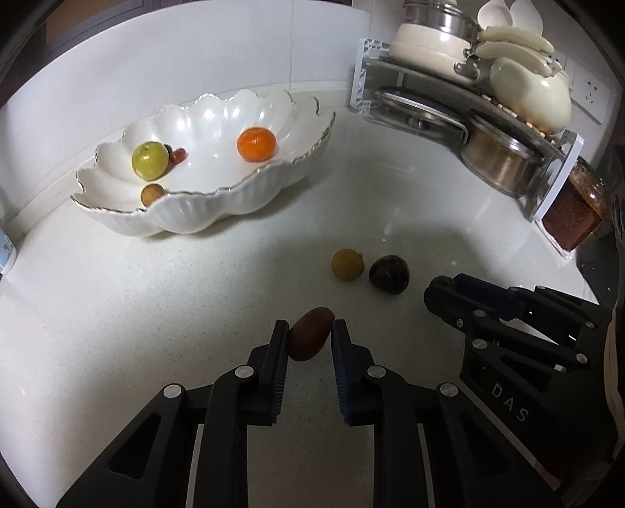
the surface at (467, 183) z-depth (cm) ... 28.6
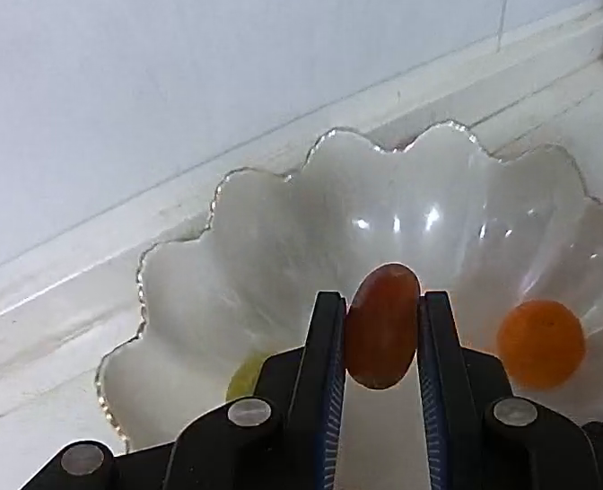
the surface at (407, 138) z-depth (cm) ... 35.7
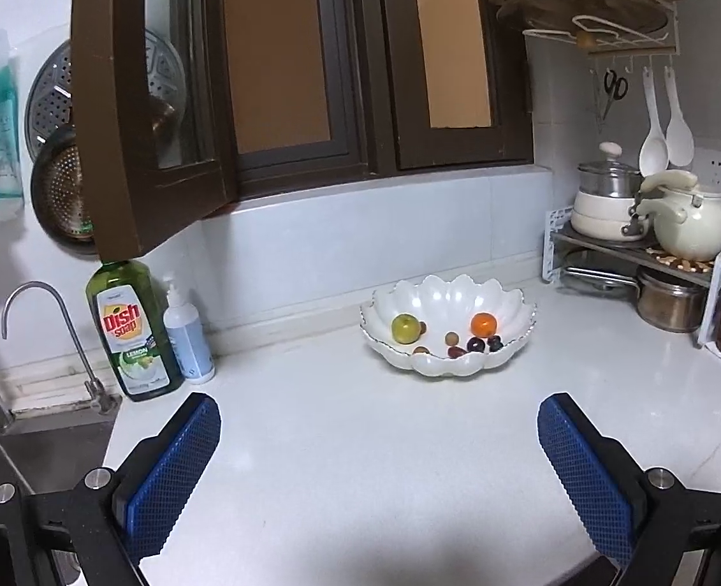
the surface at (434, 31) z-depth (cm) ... 69.2
